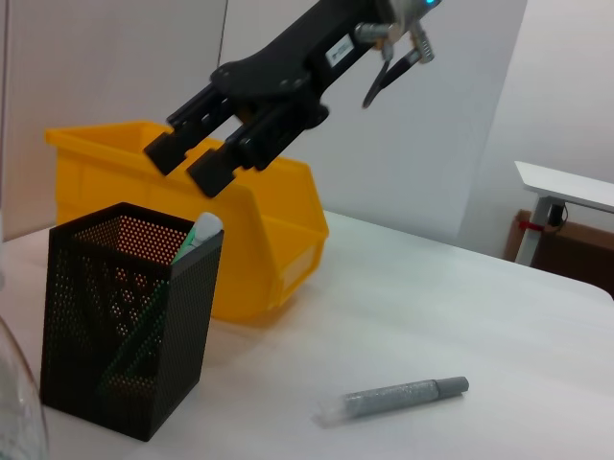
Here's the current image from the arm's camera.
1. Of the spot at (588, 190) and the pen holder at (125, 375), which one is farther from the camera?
The spot at (588, 190).
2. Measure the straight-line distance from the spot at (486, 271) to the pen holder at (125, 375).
About 53.1 centimeters.
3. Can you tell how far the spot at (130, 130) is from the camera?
About 56.8 centimeters.
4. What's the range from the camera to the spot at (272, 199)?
About 56.2 centimeters.
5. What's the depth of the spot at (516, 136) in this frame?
About 262.0 centimeters.
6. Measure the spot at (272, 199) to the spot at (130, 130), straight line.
About 15.3 centimeters.
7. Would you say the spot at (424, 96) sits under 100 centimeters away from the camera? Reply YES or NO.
YES.
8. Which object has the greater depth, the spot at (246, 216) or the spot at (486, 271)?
The spot at (486, 271).
